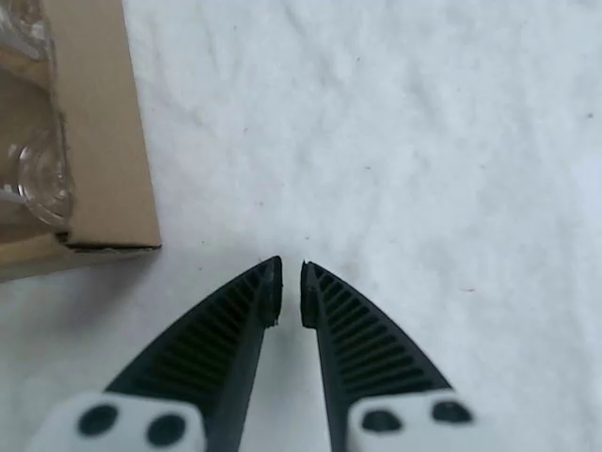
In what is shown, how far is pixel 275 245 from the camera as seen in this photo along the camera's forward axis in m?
0.17

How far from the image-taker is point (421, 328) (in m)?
0.17

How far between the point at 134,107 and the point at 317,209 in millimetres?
83

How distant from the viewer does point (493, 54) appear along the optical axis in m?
0.18

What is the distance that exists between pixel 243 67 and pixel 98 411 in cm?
14.6

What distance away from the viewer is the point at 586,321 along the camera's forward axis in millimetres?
167

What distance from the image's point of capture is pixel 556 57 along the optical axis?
6.97 inches

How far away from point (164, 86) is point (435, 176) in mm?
122

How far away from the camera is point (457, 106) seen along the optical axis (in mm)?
177

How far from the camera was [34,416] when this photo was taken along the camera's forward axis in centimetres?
16.7

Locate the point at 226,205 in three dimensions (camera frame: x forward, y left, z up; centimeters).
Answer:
(17.4, 3.4, 0.8)

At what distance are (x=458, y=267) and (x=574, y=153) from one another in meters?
0.07

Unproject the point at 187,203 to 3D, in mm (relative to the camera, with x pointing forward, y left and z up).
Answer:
(175, 50, 9)

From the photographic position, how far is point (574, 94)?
0.575 ft

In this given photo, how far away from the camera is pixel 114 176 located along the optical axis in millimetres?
135

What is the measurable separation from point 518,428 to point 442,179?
101 mm

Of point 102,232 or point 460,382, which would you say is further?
point 460,382

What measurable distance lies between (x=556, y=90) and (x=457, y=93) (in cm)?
4.0

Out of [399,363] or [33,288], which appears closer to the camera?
[399,363]

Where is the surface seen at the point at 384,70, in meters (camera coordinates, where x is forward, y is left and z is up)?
(0.181, -0.032, 0.066)
